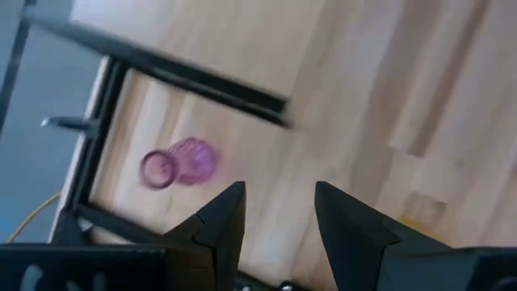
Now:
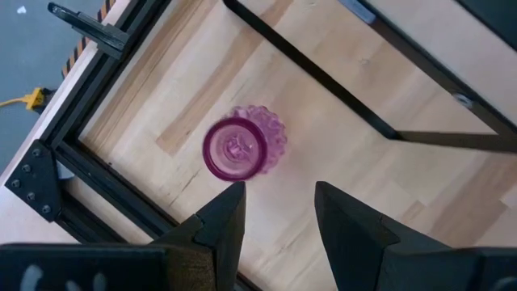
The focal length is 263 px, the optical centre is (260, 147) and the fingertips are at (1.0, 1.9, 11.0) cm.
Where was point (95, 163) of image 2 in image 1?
[104, 213]
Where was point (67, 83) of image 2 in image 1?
[72, 164]
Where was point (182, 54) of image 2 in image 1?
[139, 120]
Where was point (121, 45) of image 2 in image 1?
[97, 128]
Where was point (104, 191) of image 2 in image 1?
[113, 230]
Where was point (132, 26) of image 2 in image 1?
[101, 113]
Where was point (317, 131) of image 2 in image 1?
[241, 140]
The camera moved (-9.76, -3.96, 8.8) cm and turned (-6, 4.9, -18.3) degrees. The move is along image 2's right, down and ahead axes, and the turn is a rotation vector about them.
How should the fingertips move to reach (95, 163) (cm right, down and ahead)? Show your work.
Same point in image 1: (104, 213)
Lens distortion: small
With the camera's turn undone = (104, 213) rotated by (6, -4.9, 18.3) degrees = (65, 130)
Disparity in y = 130 - 163 = -33 px
Pixels from centre = 130 - 147 = -17 px
Depth = (focal length * move down - pixels from centre * move ahead) / disparity = (263 * (-3.96) - (-17) * 8.8) / (-33) = (-1041.48 - (-149.6)) / (-33) = -891.88 / (-33) = 27.0 cm
Right of the camera: about -17.1 cm
Down from the camera: about 1.7 cm
Offset = (right, down, depth) - fingertips = (-17.1, 1.7, 27.0) - (1.0, 1.9, 11.0) = (-18.1, -0.2, 16.0) cm
Is that point where the fingertips would close? no
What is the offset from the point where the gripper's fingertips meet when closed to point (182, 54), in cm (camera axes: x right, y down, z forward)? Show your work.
Same point in image 1: (139, 120)
Lens distortion: small
With the camera's turn undone = (139, 120) rotated by (6, -4.9, 18.3) degrees = (128, 47)
Disparity in x = 128 - 182 = -54 px
Pixels from centre = 128 - 260 = -132 px
Depth = (focal length * move right - pixels from centre * move ahead) / disparity = (263 * (-9.76) - (-132) * 8.8) / (-54) = (-2566.88 - (-1161.6)) / (-54) = -1405.28 / (-54) = 26.0 cm
Right of the camera = (x - centre x) * depth / focal length = (182 - 260) * 26.0 / 263 = -7.7 cm
Down from the camera = (y - centre y) * depth / focal length = (54 - 147) * 26.0 / 263 = -9.2 cm
Offset = (right, down, depth) - fingertips = (-7.7, -9.2, 26.0) - (1.0, 1.9, 11.0) = (-8.7, -11.1, 15.0) cm
Is that point where the fingertips would close? no
